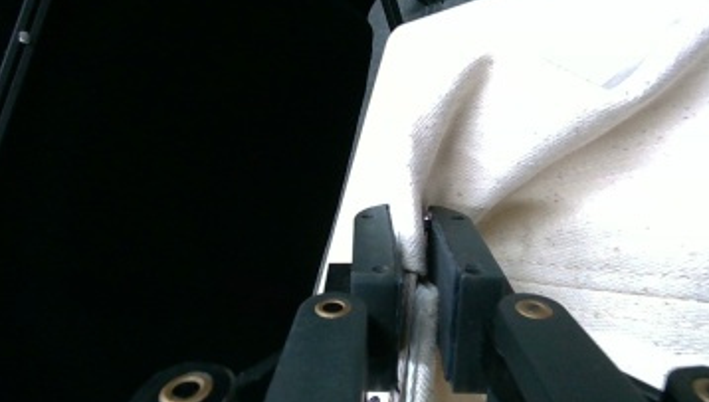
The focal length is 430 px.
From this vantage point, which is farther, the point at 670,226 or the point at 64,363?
the point at 64,363

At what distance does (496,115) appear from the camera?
0.447 ft

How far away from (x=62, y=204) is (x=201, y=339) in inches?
16.67

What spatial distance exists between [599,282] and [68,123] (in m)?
0.967

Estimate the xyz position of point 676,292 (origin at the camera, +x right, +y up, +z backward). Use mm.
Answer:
(128, -36, -164)

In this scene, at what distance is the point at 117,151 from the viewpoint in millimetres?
911

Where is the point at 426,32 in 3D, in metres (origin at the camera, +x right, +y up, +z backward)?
(0.094, 0.218, -0.559)

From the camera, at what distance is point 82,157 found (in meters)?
0.875

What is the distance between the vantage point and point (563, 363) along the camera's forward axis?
59 mm

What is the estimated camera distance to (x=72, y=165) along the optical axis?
86.6cm

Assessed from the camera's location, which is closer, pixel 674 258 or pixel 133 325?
pixel 674 258

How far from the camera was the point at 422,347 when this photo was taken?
9.1 cm

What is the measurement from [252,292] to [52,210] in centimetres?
46.5

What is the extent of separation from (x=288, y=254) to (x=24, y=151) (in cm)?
59.9

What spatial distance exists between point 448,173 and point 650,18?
0.327 metres

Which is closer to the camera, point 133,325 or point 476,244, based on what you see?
point 476,244

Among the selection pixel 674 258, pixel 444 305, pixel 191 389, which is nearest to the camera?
pixel 191 389

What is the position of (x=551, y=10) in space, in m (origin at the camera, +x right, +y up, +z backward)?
(0.196, 0.188, -0.422)

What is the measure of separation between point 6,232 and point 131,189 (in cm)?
22.2

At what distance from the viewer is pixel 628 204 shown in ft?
0.550

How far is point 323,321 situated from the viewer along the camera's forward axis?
2.79 inches

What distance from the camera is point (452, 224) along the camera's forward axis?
0.347ft

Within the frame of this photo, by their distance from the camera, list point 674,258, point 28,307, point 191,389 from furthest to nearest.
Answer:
point 28,307 → point 674,258 → point 191,389
